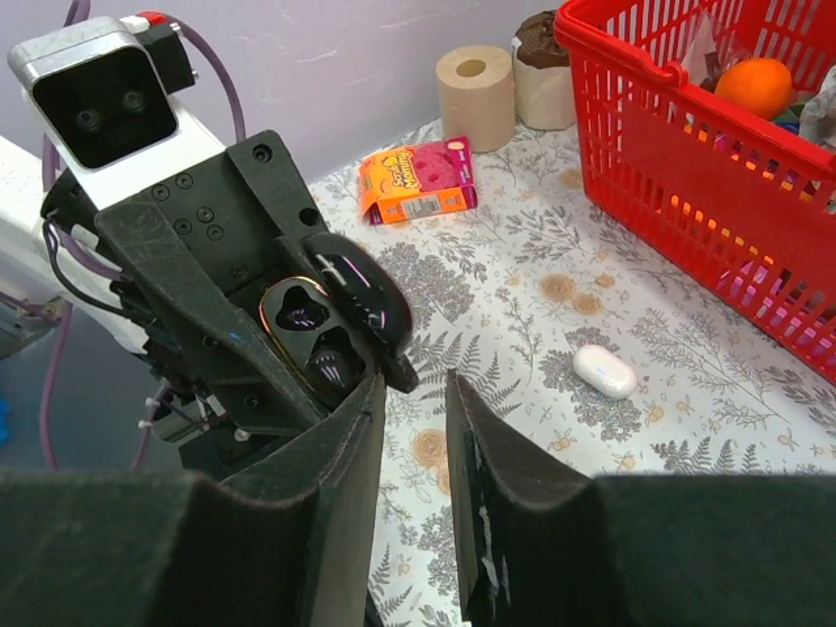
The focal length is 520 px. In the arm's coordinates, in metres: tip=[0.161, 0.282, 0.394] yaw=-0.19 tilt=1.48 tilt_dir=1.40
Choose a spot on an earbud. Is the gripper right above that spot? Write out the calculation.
Earbud: pixel (367, 297)
Where the gripper would land: (507, 578)
Gap right in the picture ~ -0.011 m
Gap up in the picture ~ 0.022 m
Picture right, in the arm's axes = (cos(yaw), sin(yaw)) = (cos(-0.19), sin(-0.19)) = (0.982, -0.189)
Picture up, in the arm's axes = (-sin(yaw), cos(yaw)) = (0.189, 0.982)
Move = gap right * picture right + gap up * picture up = -0.011 * (0.982, -0.189) + 0.022 * (0.189, 0.982) = (-0.007, 0.024) m
Target = tip + move = (0.161, 0.282) + (-0.007, 0.024) = (0.154, 0.306) m
Distance to move = sqrt((-0.007)**2 + 0.024**2) = 0.025 m
Lined up (within 0.02 m)? 0.025 >= 0.02, so no
